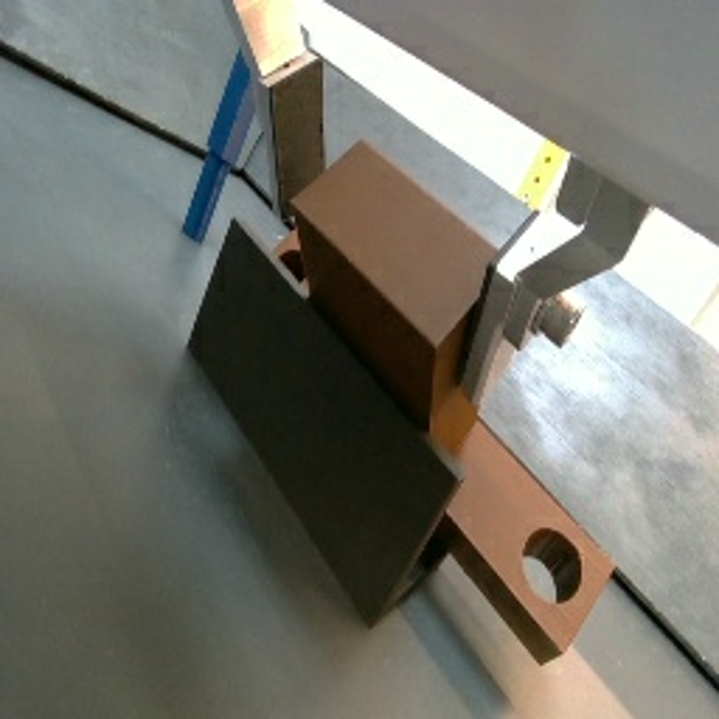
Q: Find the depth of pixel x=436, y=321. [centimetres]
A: 11.3
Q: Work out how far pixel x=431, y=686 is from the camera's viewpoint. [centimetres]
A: 13.8
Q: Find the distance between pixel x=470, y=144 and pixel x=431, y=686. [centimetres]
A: 53.5
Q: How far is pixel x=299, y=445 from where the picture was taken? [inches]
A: 6.2
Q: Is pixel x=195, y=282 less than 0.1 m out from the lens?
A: No.
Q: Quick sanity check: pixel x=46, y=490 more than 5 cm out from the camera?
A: Yes.
